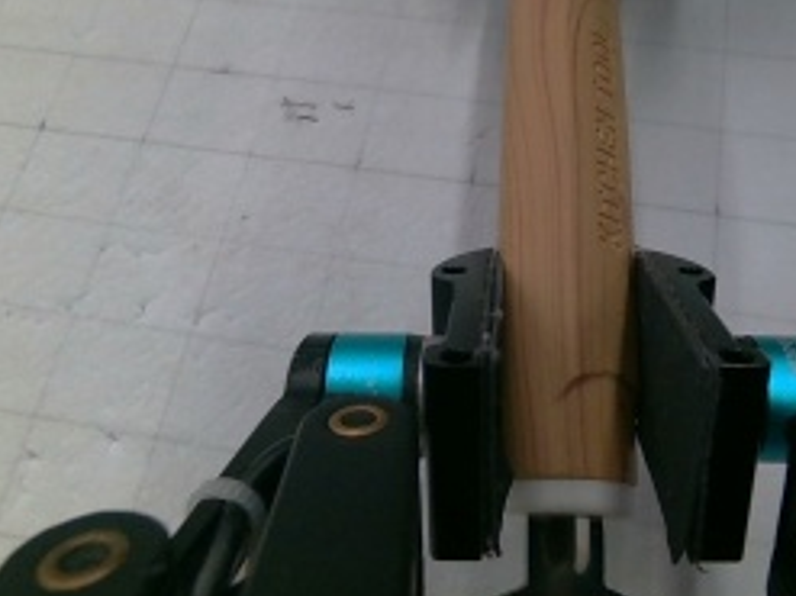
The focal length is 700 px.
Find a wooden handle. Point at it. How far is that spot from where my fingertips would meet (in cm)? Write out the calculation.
Where the fingertips would meet: pixel (559, 322), depth: about 11.4 cm
Wooden handle: pixel (568, 201), depth: about 9.9 cm
Forward = object depth - fingertip depth = 9.9 - 11.4 = -1.5 cm
Right of the fingertips: about 0.0 cm
Down from the fingertips: about -1.8 cm
Straight-line distance = sqrt(forward^2 + right^2 + down^2) = sqrt((-1.5)^2 + 0.0^2 + (-1.8)^2) = 2.3 cm
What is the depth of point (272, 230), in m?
0.139
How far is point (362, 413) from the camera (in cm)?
7.3
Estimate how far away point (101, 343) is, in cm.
13.2
